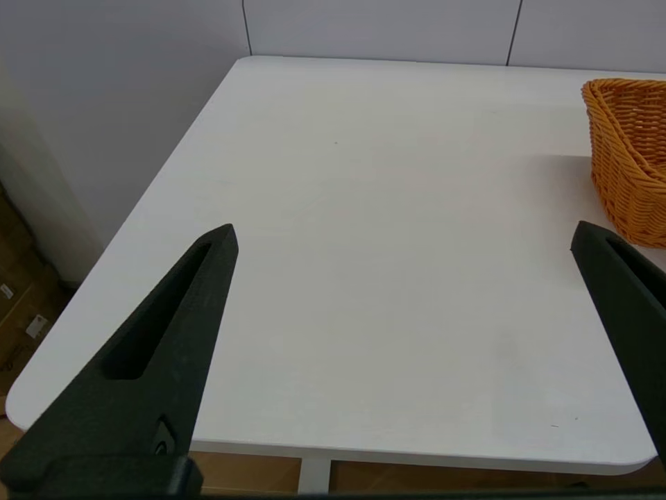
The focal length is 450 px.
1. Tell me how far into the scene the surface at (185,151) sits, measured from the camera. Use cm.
It's about 51.0 cm away.
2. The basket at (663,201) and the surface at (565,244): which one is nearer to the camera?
The basket at (663,201) is closest.
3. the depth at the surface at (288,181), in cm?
Depth: 46.3 cm.
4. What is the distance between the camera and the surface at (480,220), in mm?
The camera is 412 mm from the surface at (480,220).
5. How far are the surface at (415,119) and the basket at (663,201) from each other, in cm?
Roughly 30.9 cm in a straight line.
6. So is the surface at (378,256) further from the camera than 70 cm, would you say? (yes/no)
no
